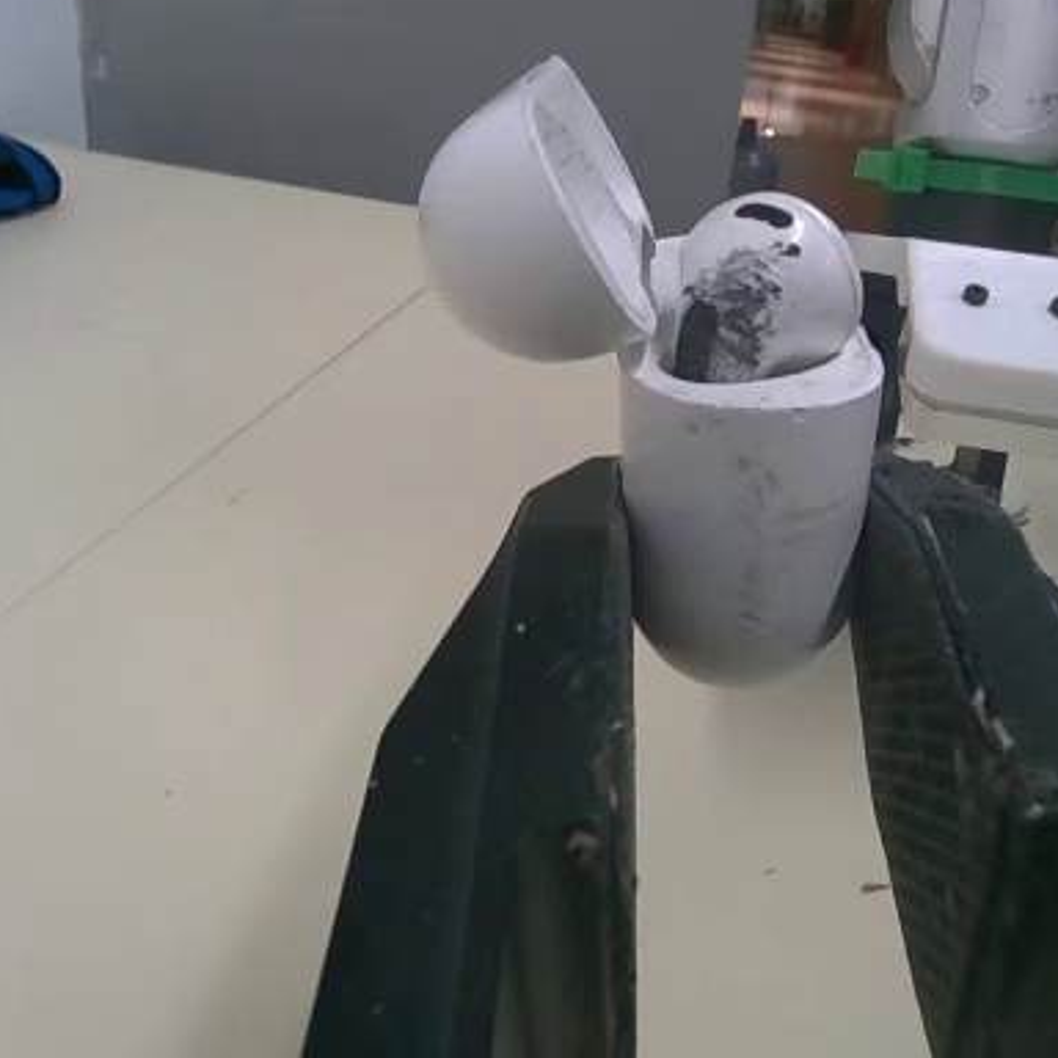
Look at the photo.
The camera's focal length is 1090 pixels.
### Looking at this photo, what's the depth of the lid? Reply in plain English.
The lid sits about 2.9 in away.

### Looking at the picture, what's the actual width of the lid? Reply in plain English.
0.7 in or so.

